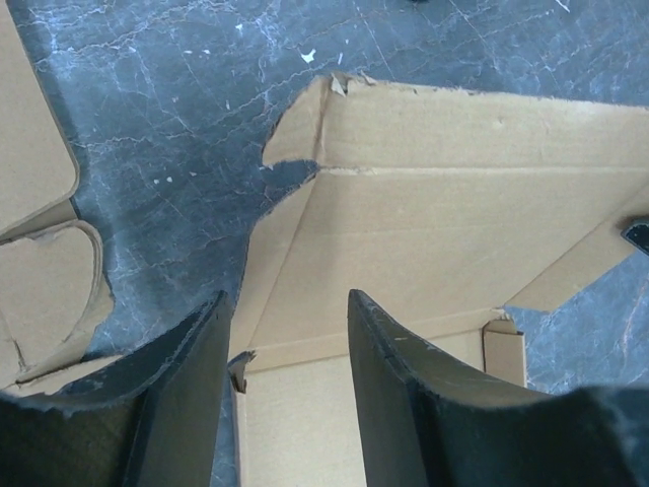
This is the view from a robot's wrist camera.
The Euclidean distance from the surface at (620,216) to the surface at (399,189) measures 15cm.
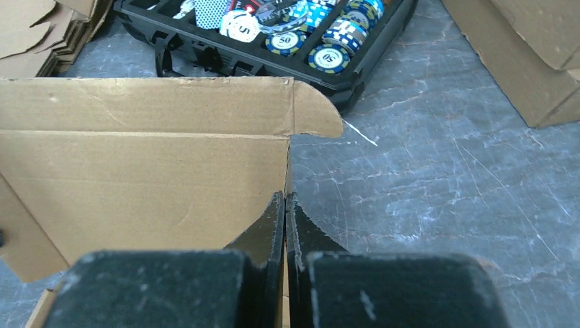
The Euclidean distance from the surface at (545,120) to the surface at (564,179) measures 6cm.
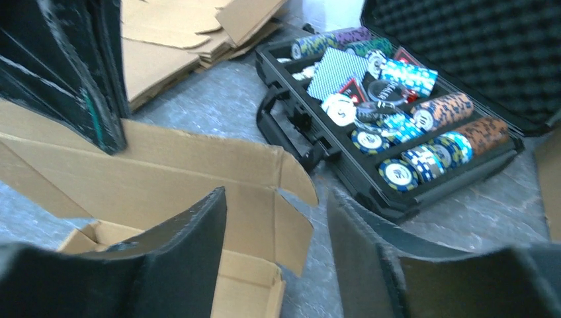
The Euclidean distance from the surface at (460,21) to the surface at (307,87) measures 21cm.
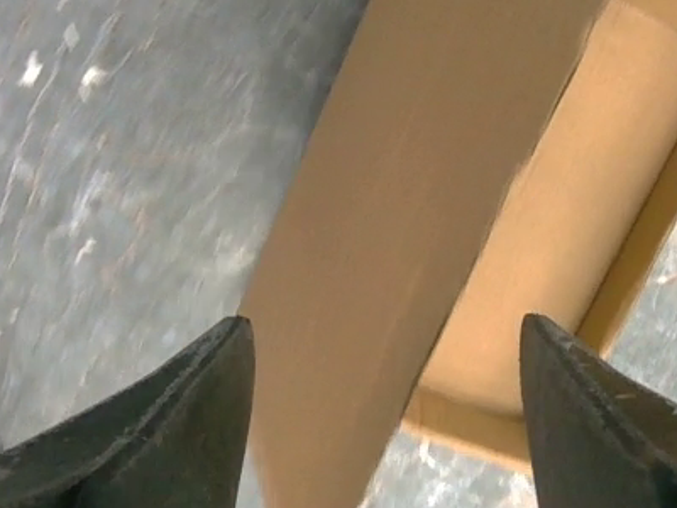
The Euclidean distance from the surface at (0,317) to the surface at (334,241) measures 19cm.
